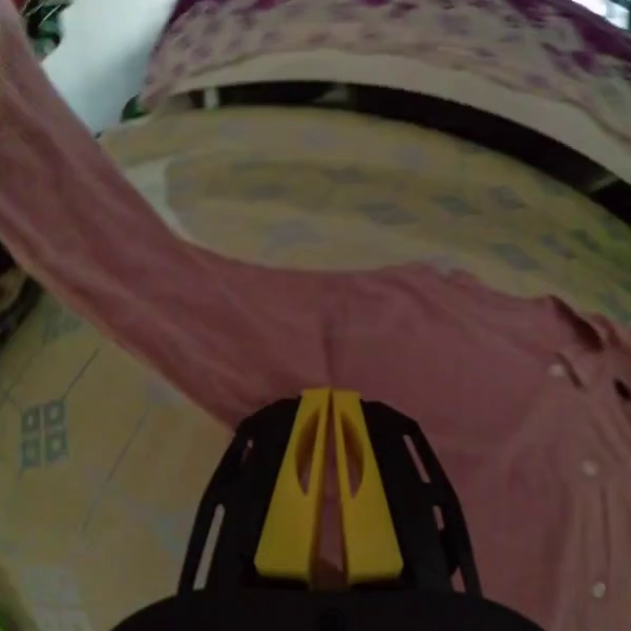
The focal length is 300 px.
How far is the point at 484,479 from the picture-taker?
0.165m

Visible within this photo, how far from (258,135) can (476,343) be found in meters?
0.633

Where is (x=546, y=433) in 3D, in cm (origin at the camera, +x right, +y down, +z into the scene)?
(19.1, 8.6, 18.4)

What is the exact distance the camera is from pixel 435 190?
0.499 metres

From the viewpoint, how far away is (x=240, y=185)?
0.495m

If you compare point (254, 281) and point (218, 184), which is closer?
point (254, 281)

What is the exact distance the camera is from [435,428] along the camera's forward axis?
19.0 cm

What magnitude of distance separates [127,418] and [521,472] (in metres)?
0.319

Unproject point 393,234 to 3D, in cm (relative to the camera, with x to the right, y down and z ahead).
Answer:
(10.1, -11.1, 39.1)

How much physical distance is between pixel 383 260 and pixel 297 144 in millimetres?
408

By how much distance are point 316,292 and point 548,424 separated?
0.244 meters

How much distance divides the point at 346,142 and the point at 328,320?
0.501m

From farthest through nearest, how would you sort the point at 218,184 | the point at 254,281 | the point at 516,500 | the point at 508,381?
1. the point at 218,184
2. the point at 254,281
3. the point at 508,381
4. the point at 516,500

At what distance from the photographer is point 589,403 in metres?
0.201

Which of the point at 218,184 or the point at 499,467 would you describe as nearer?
the point at 499,467

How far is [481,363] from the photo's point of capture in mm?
231

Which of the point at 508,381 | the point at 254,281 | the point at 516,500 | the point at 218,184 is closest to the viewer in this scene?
the point at 516,500

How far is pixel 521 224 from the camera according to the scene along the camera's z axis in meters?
0.456

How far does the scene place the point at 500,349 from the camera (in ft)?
0.801

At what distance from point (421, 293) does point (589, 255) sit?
1.495ft

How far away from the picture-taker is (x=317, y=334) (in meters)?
0.255

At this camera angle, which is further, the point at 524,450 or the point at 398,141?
the point at 398,141

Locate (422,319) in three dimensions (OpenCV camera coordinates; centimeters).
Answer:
(9.8, 0.1, 26.6)
